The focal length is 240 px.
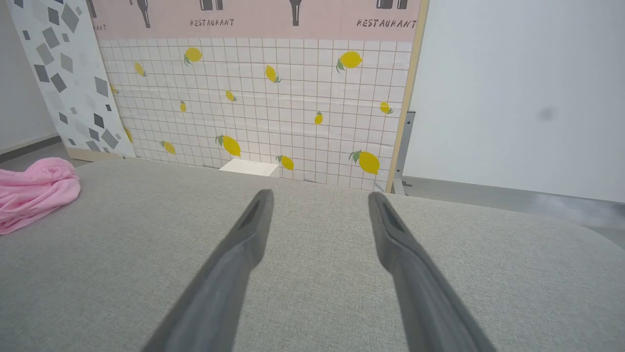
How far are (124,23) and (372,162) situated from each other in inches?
43.22

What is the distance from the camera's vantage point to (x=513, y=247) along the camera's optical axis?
30.5 cm

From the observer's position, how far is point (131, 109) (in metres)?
1.081

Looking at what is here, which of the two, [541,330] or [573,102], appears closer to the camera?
[541,330]

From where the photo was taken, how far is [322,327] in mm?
212

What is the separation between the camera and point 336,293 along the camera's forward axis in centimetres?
24.1

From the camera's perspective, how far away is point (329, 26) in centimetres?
75.0

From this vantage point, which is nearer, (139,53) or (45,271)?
(45,271)

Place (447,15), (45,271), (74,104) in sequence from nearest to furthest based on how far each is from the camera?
(45,271) → (447,15) → (74,104)

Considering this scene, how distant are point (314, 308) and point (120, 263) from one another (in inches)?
8.98

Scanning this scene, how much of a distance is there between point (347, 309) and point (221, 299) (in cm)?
19.6

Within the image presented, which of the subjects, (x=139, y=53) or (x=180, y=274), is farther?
(x=139, y=53)

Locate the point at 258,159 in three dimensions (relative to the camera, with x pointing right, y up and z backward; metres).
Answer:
(-0.233, 0.066, -1.038)

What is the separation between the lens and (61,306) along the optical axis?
0.223 meters

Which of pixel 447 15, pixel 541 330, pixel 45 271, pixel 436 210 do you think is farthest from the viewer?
pixel 447 15

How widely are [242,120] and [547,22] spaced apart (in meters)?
1.089

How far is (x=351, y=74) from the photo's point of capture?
79.4 cm

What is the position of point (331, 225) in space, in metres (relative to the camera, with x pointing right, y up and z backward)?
(0.027, -0.071, -0.336)

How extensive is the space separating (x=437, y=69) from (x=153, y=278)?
995 millimetres

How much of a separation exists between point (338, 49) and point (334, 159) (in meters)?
0.387

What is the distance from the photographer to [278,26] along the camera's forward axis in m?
0.785

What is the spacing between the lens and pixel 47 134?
1525mm

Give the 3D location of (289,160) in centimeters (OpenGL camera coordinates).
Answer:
(-9.5, 5.9, -100.1)
